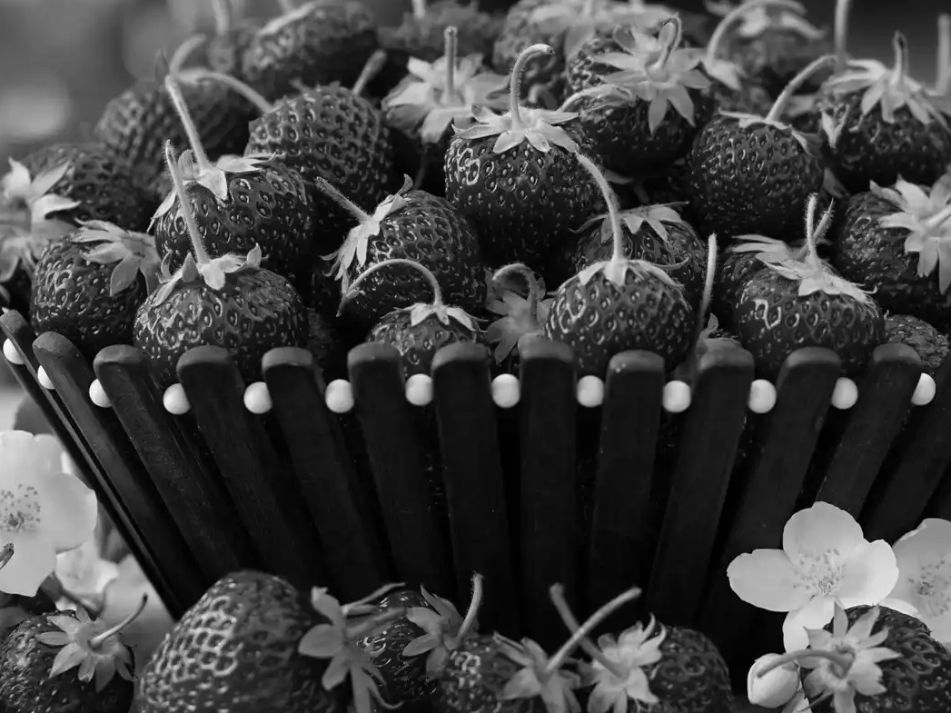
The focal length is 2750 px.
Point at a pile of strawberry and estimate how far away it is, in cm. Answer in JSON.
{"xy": [566, 193], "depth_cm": 44.3}
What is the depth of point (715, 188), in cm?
45.7
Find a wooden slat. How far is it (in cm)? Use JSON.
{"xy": [547, 482], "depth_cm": 43.6}
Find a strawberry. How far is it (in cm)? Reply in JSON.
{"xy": [259, 678], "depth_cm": 40.8}
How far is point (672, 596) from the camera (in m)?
0.456
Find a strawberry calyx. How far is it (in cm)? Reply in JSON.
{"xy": [346, 649], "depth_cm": 41.3}
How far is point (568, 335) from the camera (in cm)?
42.6
